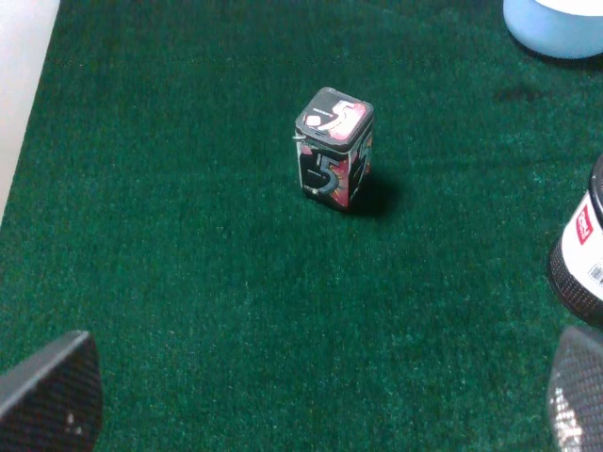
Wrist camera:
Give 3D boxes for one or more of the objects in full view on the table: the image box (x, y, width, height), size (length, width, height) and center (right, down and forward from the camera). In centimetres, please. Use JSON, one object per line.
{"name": "black gum box", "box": [294, 87, 79, 124], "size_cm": [4.4, 4.4, 8.0], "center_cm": [2.5, -4.9, 41.2]}

